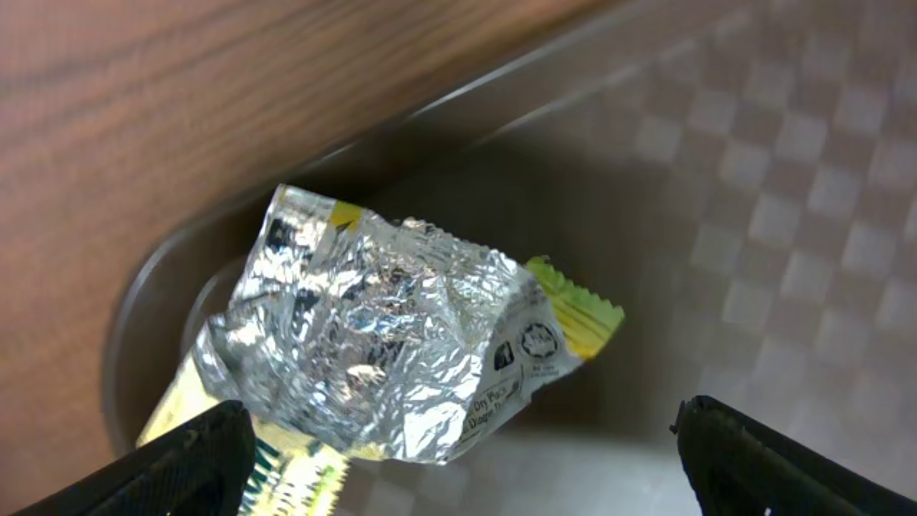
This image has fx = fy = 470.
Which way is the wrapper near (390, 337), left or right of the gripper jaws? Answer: left
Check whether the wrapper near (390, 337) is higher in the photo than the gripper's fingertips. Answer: yes
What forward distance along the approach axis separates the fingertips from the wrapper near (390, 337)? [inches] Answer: 0.6
